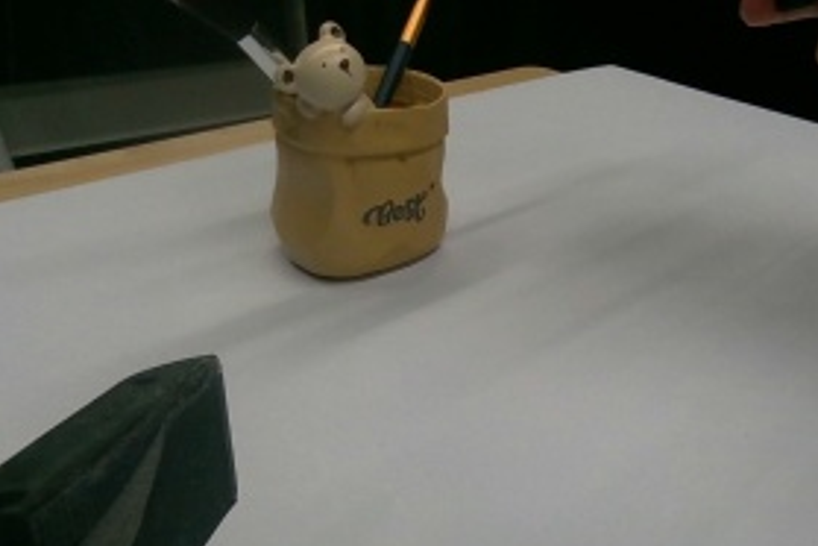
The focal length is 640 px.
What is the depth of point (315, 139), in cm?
26.0
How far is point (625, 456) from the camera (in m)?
0.222
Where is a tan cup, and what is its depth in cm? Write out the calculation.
Pixel: (359, 198)
Endpoints: (277, 174), (441, 174)
Apparent span = 441 - 277 = 164 px
Physical span ~ 7.3 cm
Distance = focal length * physical span / apparent span = 640 * 7.3 / 164 = 28.5 cm
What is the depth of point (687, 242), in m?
0.356
